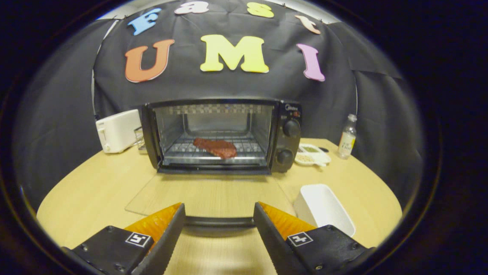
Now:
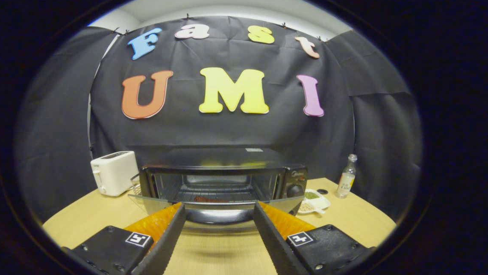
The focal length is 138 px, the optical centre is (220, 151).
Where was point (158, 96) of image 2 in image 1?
[160, 60]
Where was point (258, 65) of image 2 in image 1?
[258, 33]
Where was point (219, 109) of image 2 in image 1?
[220, 67]
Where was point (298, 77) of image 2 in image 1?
[297, 45]
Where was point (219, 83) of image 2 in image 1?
[219, 47]
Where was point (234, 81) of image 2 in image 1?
[234, 45]
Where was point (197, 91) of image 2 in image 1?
[198, 54]
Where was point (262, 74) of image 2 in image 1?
[261, 40]
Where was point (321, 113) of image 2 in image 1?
[321, 78]
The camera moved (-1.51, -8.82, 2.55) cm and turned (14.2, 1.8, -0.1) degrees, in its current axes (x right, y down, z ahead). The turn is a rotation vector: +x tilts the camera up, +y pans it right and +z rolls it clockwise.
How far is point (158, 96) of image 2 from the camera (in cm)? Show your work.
Same point in image 1: (160, 60)
Lens distortion: too large to triangulate
Depth ≈ 62.0 cm
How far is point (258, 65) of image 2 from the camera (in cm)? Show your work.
Same point in image 1: (258, 33)
Lens distortion: too large to triangulate
Depth ≈ 62.4 cm
